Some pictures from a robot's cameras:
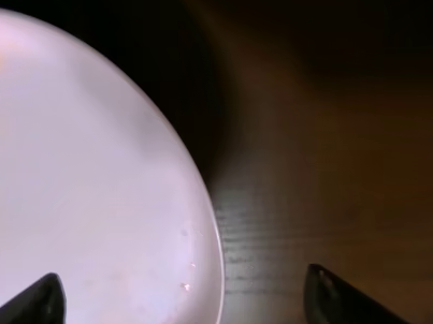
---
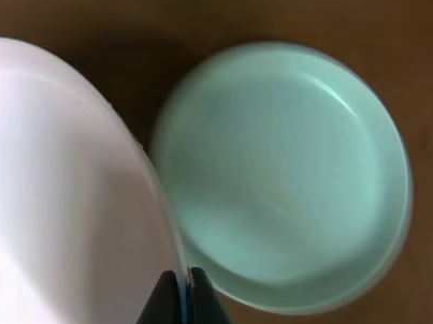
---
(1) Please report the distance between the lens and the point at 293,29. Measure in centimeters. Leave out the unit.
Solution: 29.9
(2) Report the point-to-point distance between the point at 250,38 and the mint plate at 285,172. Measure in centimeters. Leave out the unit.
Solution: 11.2
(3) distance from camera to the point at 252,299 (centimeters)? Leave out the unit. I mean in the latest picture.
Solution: 23.7
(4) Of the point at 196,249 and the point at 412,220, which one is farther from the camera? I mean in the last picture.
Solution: point at 412,220
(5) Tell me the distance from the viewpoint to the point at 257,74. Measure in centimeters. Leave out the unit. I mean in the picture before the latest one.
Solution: 14.6
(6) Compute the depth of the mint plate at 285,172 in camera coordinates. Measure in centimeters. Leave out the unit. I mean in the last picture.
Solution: 26.8
